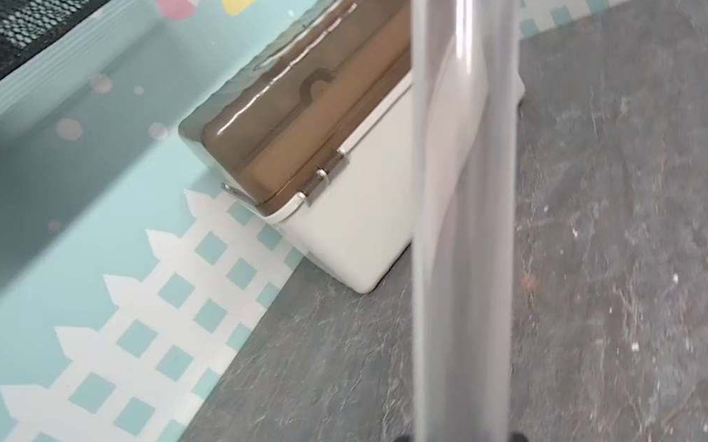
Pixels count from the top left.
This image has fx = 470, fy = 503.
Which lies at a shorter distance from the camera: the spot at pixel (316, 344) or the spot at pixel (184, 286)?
spot at pixel (316, 344)
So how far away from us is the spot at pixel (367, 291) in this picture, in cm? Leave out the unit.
50.4
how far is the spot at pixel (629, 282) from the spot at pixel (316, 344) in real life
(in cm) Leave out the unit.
32.2
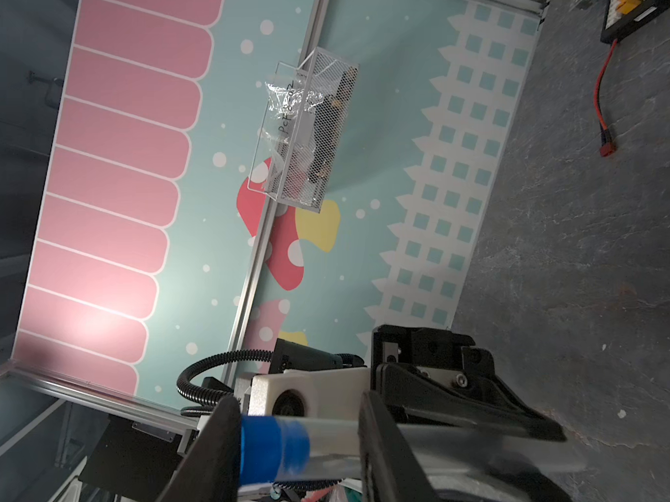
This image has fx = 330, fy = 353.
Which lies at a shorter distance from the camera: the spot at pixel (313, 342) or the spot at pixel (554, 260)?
spot at pixel (554, 260)
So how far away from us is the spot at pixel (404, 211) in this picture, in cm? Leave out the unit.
75.2
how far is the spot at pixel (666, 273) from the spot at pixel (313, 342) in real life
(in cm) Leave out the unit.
58.2
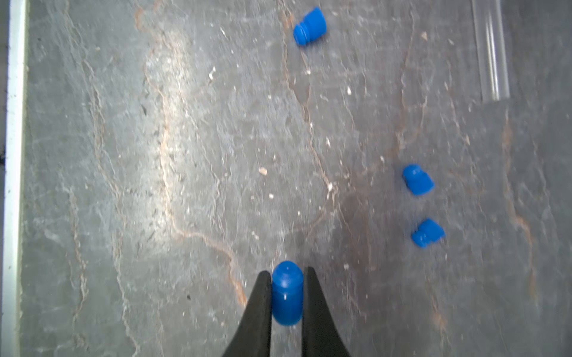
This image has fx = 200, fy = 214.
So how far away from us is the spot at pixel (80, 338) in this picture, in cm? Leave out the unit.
14.6
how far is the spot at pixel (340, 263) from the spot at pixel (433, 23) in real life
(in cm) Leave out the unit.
19.7
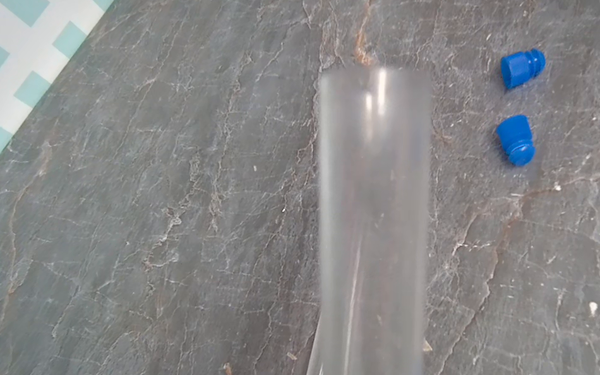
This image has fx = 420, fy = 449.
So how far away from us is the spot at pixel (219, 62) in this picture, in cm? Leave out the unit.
35.9
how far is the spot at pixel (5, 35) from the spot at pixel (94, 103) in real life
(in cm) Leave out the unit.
12.6
